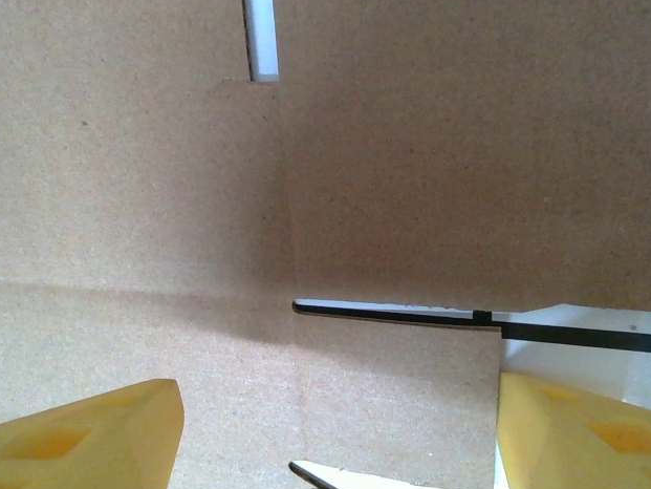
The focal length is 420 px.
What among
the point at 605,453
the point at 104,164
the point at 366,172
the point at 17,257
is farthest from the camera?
the point at 17,257

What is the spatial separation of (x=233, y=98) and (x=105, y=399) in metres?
0.07

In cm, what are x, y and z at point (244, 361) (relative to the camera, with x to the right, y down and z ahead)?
(-2.2, 3.2, 11.2)

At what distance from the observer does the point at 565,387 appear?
8.1 cm

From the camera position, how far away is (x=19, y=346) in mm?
142

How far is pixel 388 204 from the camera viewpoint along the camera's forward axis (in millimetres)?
90

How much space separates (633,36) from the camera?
0.07 m

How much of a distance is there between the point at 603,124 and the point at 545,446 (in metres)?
0.06

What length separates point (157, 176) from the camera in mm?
107

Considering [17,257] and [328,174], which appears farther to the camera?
[17,257]

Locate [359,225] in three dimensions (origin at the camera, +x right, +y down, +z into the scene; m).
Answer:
(0.008, -0.004, 0.093)

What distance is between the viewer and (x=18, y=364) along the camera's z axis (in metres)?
0.14

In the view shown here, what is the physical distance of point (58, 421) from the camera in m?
0.07

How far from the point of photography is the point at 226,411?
11.9 cm

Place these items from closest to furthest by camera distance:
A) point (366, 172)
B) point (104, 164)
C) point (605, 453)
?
point (605, 453)
point (366, 172)
point (104, 164)

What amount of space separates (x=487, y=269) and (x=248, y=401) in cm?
7.4

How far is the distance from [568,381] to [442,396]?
2.7 cm

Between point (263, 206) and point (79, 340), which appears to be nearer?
point (263, 206)

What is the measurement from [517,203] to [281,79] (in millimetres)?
56

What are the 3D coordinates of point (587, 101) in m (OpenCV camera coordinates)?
(0.047, -0.026, 0.074)

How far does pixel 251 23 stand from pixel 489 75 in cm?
5.1

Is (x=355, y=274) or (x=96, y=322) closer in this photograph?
(x=355, y=274)

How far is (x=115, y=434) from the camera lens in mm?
67
